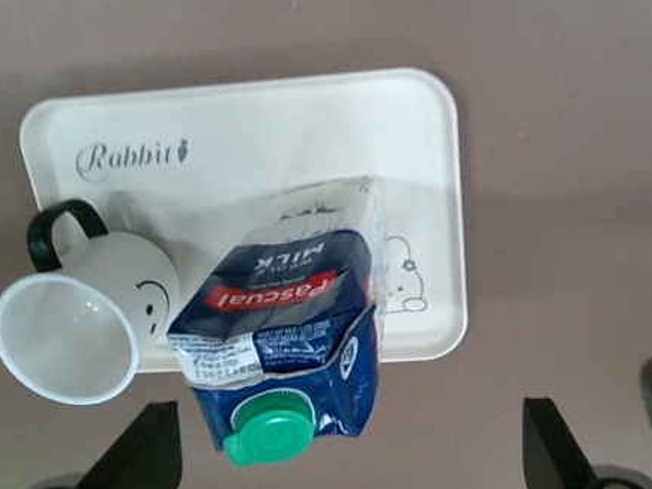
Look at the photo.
TCP correction for the green cap at pixel (274, 420) = Left by 0.032 meters / down by 0.029 meters.
TCP correction for the tray at pixel (181, 167) = Left by 0.136 meters / up by 0.051 meters.
the small dark-blue milk carton at pixel (274, 340) forward separation from the jaw tips along the gripper's axis = 0.058 meters.
left or right from the jaws to the cup at pixel (77, 322) = Left.
